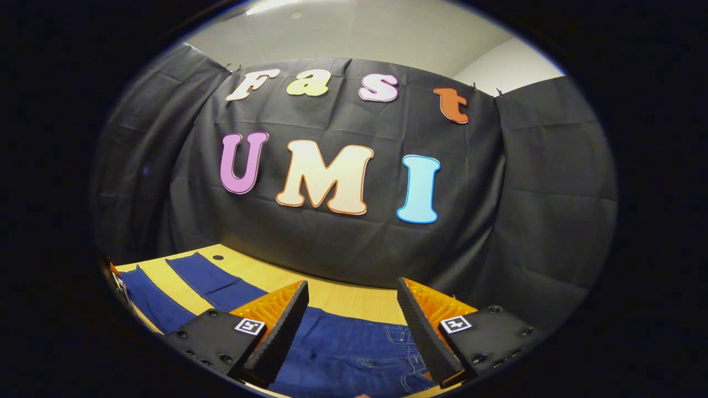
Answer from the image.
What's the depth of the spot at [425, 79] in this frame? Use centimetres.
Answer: 68.4cm
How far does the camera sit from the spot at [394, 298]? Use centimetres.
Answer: 59.5cm
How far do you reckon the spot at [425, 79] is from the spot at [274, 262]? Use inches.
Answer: 50.3in
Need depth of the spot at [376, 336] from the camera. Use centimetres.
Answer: 34.5cm
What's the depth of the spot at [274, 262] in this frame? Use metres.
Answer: 0.641m
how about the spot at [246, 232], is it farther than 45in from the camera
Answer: No
